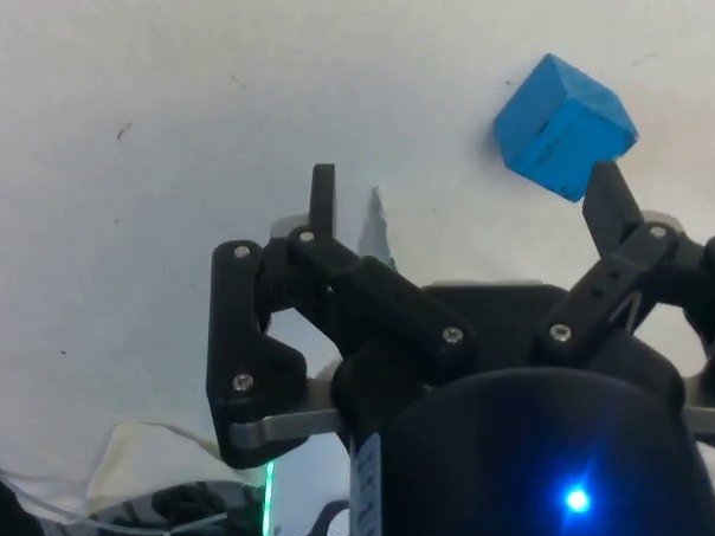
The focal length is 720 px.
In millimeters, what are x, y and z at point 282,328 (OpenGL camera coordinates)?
(-56, -45, -535)

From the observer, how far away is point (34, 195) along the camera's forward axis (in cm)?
46.4

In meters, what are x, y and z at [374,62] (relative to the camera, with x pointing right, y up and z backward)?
(0.009, 0.114, -0.399)

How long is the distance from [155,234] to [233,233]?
0.052 metres

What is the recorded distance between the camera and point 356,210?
0.464m

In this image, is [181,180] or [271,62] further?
[181,180]

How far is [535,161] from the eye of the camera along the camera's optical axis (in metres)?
0.381

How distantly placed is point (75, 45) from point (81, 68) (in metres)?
0.013

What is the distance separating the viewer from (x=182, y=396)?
1.934 ft

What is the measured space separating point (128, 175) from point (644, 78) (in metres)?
0.309

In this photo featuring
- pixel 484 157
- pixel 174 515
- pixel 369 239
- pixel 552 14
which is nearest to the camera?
pixel 552 14

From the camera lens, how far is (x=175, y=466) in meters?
0.637

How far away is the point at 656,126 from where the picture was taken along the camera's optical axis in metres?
0.421

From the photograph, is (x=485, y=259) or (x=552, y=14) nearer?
(x=552, y=14)

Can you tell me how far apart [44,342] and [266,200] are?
225 millimetres

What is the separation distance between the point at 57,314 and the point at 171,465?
0.184m

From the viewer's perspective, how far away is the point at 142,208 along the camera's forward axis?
0.468 metres

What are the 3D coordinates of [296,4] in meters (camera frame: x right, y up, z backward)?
(-0.032, 0.138, -0.380)

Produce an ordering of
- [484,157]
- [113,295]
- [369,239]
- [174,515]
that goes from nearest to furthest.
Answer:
[484,157] < [369,239] < [113,295] < [174,515]

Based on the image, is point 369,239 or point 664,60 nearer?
point 664,60

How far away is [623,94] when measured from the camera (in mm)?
409

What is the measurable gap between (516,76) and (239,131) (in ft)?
0.534

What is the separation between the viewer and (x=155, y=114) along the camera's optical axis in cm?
42.3
